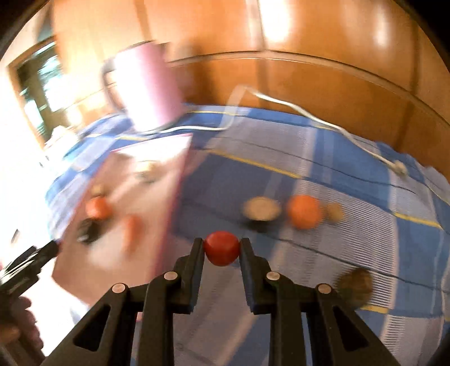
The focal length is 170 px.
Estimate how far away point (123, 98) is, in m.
0.340
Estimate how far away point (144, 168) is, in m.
0.247
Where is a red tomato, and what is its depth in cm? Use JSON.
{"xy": [221, 245], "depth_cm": 10.9}
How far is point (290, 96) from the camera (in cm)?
35.0
